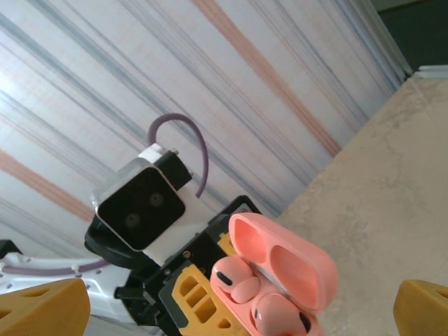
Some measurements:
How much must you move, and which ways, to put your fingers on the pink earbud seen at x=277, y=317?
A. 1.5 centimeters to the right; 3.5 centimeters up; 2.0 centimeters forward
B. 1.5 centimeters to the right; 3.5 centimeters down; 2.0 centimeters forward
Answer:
B. 1.5 centimeters to the right; 3.5 centimeters down; 2.0 centimeters forward
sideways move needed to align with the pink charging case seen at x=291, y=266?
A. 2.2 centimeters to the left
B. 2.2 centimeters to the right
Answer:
B. 2.2 centimeters to the right
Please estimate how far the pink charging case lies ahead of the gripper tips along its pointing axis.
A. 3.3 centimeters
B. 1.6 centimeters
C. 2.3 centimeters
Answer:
A. 3.3 centimeters
